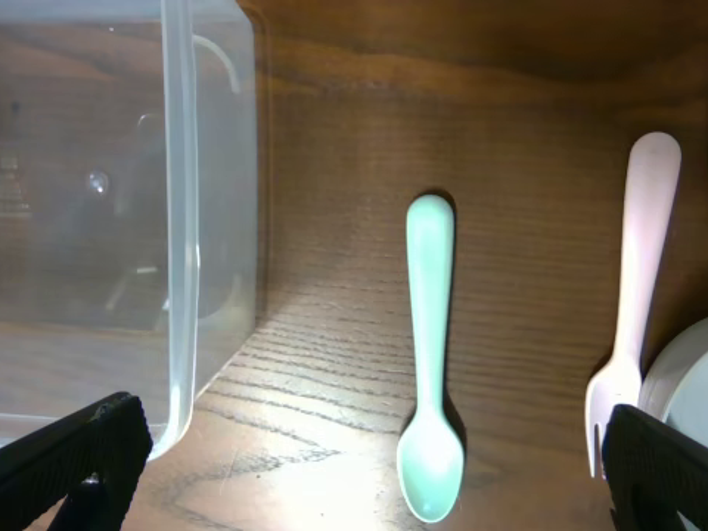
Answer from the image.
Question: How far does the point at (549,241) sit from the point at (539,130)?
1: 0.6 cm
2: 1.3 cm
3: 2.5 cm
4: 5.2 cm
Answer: 4

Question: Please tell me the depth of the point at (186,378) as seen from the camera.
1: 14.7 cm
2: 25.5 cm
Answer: 2

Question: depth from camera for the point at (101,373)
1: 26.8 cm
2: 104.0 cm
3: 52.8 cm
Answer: 1

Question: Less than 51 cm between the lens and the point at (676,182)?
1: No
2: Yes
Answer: 2

